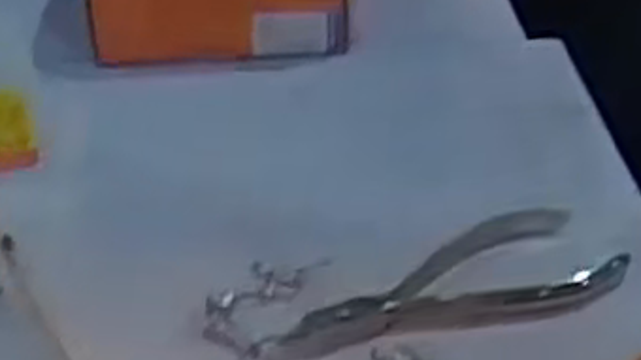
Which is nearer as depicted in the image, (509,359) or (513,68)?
(509,359)

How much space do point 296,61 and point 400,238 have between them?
194mm

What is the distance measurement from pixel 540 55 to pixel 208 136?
0.183 meters

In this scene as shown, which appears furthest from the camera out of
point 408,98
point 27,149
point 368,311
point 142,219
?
point 408,98

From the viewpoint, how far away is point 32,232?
19.95 inches

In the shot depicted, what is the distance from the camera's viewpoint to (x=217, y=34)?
0.700 metres

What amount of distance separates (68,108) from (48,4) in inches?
6.03

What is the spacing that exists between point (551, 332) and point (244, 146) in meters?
0.170

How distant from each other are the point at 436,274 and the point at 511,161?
0.100 m

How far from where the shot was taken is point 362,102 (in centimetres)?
64.0

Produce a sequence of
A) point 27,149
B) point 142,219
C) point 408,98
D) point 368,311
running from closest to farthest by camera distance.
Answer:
point 368,311, point 142,219, point 27,149, point 408,98

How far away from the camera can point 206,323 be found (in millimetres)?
455

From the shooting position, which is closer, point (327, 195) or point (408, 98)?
point (327, 195)

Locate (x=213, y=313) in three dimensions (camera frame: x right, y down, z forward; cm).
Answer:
(-3.4, 4.3, 45.8)

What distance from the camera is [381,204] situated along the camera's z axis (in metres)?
0.530

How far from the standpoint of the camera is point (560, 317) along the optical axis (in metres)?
0.460

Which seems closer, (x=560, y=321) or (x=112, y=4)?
(x=560, y=321)

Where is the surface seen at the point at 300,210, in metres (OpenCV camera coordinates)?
(-0.007, 0.011, 0.517)

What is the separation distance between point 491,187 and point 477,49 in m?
0.167

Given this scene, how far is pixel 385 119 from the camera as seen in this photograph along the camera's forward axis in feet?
2.035

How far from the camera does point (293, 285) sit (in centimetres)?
47.1

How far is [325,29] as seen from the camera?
26.89 inches

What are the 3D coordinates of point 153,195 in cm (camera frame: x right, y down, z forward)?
(-6.0, 0.6, 52.6)
